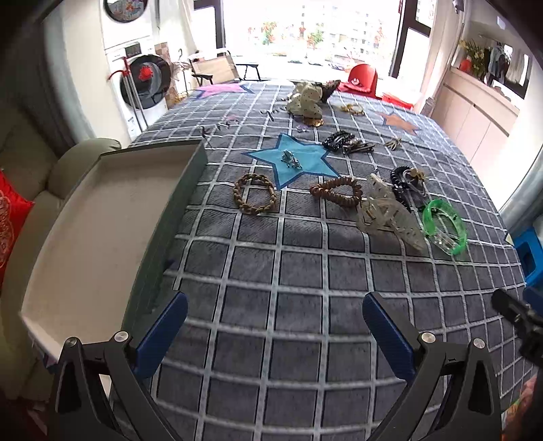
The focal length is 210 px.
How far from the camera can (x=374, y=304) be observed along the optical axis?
0.093 m

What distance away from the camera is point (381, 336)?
8.1 centimetres

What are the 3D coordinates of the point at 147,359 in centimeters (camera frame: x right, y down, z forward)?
(-5.0, 5.0, 6.0)

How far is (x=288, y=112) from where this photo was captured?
372 mm

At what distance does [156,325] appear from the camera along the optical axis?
7.3 cm

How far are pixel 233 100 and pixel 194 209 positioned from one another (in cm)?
35.3

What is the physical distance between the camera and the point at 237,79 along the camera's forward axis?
1435 mm

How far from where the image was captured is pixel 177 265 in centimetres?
17.9

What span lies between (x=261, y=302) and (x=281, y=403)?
0.085m

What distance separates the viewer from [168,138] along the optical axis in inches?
12.40

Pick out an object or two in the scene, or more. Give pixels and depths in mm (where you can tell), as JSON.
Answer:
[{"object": "brown chain bracelet", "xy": [255, 193]}, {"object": "sofa", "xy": [31, 169]}, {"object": "white open box", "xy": [94, 237], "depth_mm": 189}, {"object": "brown coil tie", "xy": [336, 192]}, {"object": "green bangle", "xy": [444, 226]}, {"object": "blue star", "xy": [290, 159], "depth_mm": 272}]

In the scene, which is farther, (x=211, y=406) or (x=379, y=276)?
(x=379, y=276)

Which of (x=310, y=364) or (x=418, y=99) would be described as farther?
(x=418, y=99)

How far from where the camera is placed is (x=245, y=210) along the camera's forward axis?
21.8cm

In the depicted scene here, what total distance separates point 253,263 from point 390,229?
0.495 feet

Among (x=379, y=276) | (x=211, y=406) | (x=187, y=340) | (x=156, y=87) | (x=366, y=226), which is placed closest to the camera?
(x=211, y=406)

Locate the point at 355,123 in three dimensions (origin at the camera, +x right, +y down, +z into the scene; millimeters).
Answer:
(164, -218, 357)

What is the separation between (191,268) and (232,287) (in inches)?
1.69
